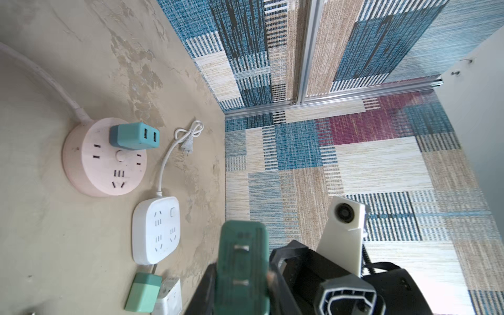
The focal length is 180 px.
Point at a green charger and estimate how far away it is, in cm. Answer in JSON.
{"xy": [146, 285], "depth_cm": 27.5}
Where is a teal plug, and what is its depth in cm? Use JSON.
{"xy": [135, 136], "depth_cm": 22.2}
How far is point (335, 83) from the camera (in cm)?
75.1
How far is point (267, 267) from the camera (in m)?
0.088
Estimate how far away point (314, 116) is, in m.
0.839
